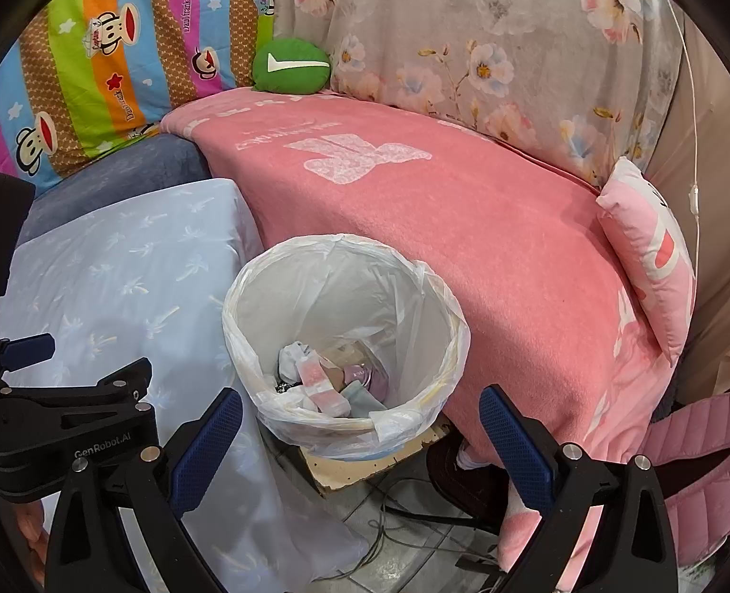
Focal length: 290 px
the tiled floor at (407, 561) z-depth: 61 cm
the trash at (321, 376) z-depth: 41 cm
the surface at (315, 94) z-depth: 100 cm
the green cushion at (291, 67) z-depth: 94 cm
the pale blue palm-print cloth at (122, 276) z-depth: 31 cm
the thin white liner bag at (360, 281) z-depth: 42 cm
